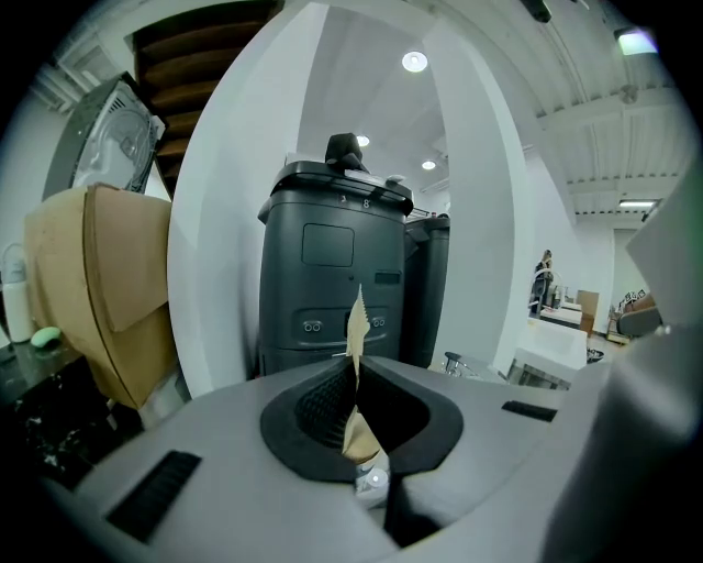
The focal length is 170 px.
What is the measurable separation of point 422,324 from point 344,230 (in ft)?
2.27

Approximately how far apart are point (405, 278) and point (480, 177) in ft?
2.12

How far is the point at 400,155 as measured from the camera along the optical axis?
18.016 feet

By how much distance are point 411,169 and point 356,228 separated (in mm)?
7460

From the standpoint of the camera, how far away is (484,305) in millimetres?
421

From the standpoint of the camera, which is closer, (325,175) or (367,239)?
(325,175)

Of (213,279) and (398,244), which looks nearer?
(213,279)

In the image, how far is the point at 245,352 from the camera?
2.293 feet

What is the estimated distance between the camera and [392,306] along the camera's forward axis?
617mm

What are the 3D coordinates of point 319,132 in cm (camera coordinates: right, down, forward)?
(-111.6, -493.5, 453.5)

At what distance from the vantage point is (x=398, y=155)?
5.49m

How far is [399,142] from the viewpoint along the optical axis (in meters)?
4.97

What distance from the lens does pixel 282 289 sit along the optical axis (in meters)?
0.49

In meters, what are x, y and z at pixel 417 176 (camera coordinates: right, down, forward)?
(2.869, -4.400, 6.305)

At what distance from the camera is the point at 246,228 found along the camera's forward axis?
2.253 feet

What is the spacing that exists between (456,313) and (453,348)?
0.12 metres

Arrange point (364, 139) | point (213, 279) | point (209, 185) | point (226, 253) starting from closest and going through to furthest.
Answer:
point (209, 185)
point (213, 279)
point (226, 253)
point (364, 139)

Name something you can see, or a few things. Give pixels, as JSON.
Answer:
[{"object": "toothbrush", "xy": [357, 313]}]
